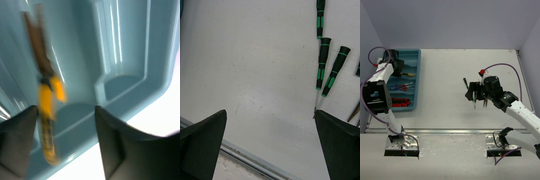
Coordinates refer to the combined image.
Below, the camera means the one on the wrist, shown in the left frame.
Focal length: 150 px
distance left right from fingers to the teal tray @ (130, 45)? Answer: right: 11.3 centimetres
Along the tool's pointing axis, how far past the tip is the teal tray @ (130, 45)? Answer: 15.0 centimetres
